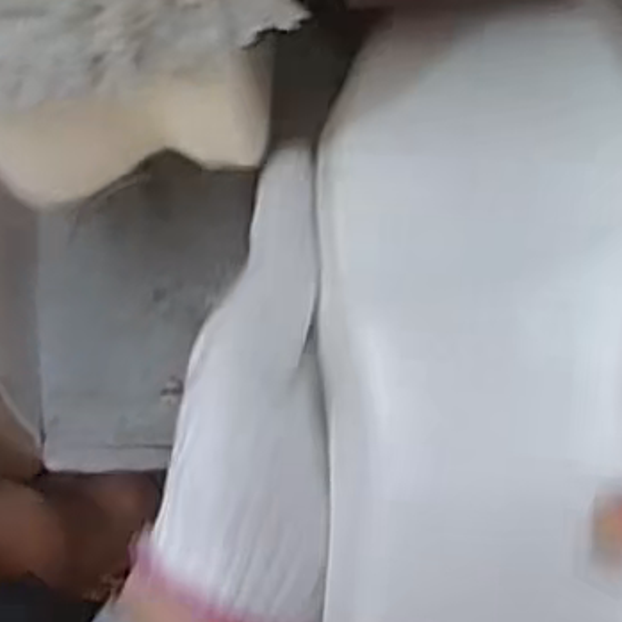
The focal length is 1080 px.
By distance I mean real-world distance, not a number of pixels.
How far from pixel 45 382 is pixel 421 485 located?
1.285ft

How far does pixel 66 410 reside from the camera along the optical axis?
0.645 meters

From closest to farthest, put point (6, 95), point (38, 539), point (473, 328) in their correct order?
1. point (6, 95)
2. point (473, 328)
3. point (38, 539)

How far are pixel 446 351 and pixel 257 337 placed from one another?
64 millimetres

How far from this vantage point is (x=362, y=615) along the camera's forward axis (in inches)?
11.56

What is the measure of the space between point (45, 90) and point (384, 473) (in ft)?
0.472

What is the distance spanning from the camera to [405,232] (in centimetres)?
30.8

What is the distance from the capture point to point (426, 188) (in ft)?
1.007

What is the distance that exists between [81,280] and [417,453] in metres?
0.397

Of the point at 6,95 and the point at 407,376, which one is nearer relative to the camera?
the point at 6,95

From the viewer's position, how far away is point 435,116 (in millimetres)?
307

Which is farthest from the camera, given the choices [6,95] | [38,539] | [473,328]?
[38,539]

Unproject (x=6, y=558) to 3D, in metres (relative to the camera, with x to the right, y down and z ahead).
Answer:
(-0.144, 0.116, 0.491)

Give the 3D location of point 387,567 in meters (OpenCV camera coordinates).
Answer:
(0.022, 0.072, 0.296)

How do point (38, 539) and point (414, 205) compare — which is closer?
point (414, 205)

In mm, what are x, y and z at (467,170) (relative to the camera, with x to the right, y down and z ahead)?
(43, -38, 304)

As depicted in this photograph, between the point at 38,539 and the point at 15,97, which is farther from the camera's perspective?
the point at 38,539

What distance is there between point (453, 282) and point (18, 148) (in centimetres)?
12.2

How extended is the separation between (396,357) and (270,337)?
48 millimetres

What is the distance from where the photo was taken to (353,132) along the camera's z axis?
1.035ft

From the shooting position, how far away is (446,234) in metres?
0.305

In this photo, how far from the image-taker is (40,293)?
2.117 feet

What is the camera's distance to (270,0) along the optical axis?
0.708 feet
